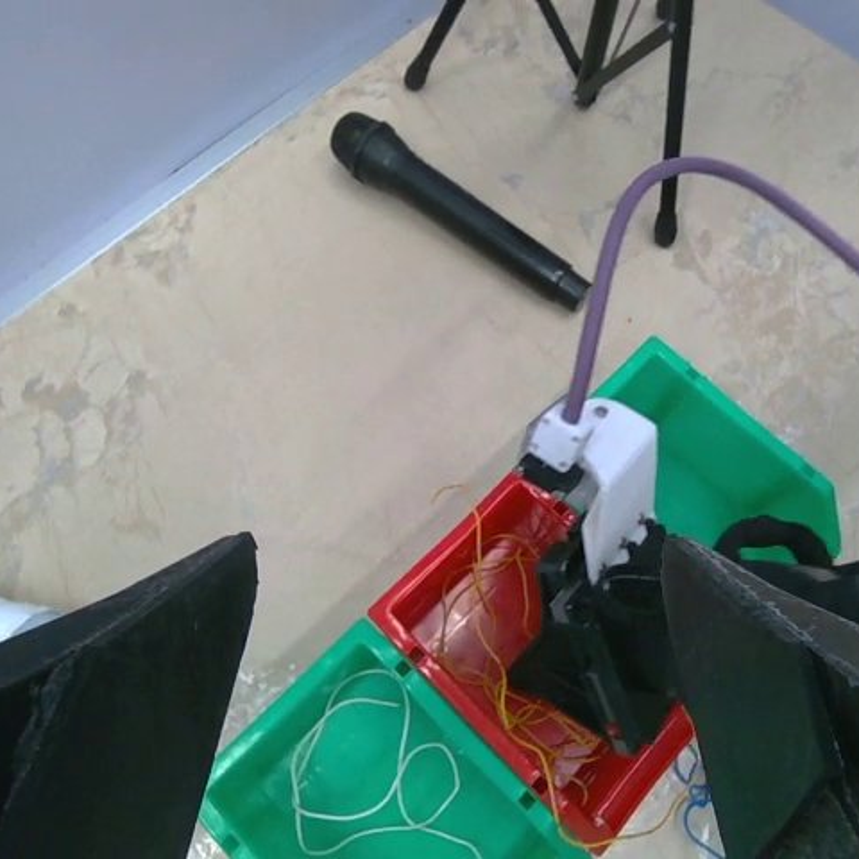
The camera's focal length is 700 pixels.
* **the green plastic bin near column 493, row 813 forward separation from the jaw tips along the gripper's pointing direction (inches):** 1.0
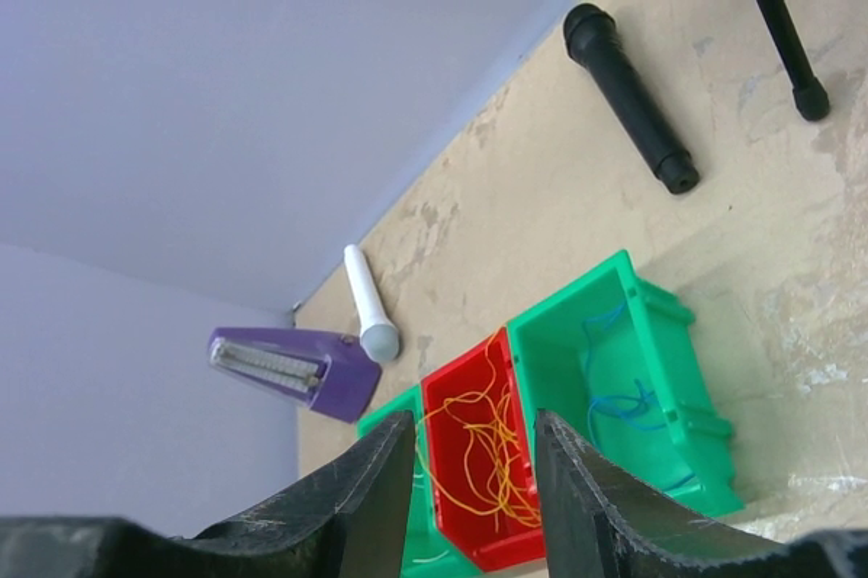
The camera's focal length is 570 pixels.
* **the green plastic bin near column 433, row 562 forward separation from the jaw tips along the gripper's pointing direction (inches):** 4.4
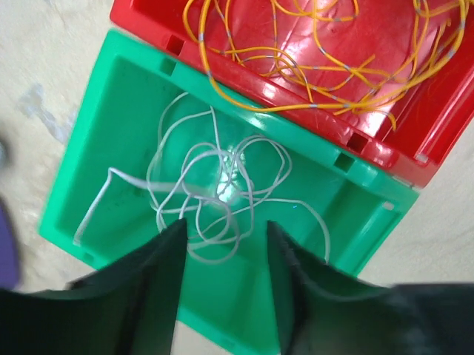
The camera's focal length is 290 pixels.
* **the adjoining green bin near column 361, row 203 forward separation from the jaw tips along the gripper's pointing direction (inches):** 0.9
